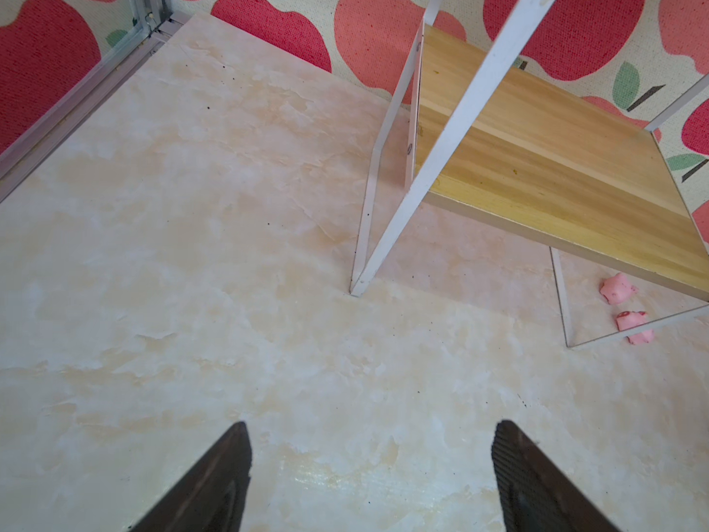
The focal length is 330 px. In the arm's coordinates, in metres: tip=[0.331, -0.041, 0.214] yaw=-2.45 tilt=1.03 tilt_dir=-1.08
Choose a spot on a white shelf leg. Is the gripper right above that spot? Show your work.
White shelf leg: at (460, 123)
Going straight down, the gripper lands at: (290, 450)
Gap right in the image: about 0.046 m
Gap up in the image: about 0.131 m
Image right, in the arm's axes = (cos(yaw), sin(yaw)) = (cos(-2.45), sin(-2.45)) = (-0.770, -0.638)
Image up, in the arm's axes = (-sin(yaw), cos(yaw)) = (0.638, -0.770)
Move = gap right * image right + gap up * image up = 0.046 * (-0.770, -0.638) + 0.131 * (0.638, -0.770) = (0.048, -0.130) m
Target = tip + move = (0.331, -0.041) + (0.048, -0.130) = (0.379, -0.171) m
Distance to move = sqrt(0.048^2 + (-0.130)^2) = 0.139 m
Lined up (within 0.02 m)? 0.139 >= 0.02, so no
